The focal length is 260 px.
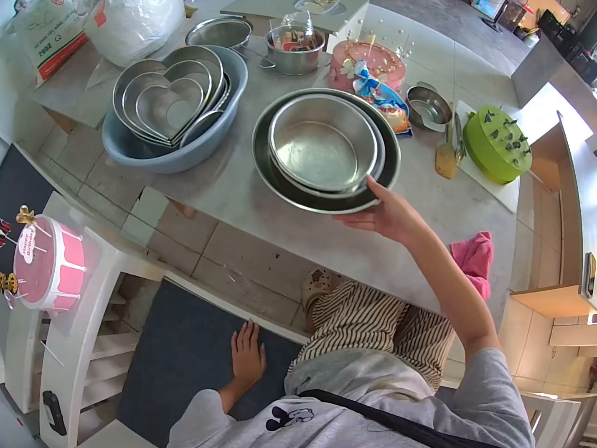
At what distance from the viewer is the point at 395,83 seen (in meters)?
0.496

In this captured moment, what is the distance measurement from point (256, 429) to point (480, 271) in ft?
1.497

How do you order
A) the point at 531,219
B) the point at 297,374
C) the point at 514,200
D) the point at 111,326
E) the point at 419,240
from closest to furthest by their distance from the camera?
the point at 419,240 → the point at 297,374 → the point at 514,200 → the point at 111,326 → the point at 531,219

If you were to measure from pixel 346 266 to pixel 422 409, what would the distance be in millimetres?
271

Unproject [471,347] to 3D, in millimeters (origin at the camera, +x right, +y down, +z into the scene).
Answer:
(263, 186, 291)

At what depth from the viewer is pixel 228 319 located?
1.900 ft

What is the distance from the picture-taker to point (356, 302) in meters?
0.522

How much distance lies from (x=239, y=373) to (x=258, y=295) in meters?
0.336

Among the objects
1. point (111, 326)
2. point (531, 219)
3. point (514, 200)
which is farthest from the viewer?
point (531, 219)

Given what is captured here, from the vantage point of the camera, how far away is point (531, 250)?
1.009m

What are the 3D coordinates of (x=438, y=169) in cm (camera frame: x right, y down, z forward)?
(31.6, -12.6, 50.9)

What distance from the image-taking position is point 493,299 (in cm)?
43.6

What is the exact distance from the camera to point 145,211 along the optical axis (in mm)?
928

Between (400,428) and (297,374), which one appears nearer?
(400,428)

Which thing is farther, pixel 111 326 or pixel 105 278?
pixel 111 326

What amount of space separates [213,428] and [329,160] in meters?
0.442

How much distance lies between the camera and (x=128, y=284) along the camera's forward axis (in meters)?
0.804

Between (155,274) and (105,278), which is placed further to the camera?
(155,274)

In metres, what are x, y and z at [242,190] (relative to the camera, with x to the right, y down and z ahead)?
(-0.105, -0.062, 0.470)

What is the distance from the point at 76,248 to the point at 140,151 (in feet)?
0.783

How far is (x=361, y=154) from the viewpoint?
17.72 inches

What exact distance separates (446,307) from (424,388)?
195 mm

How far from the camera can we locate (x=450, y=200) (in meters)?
0.491
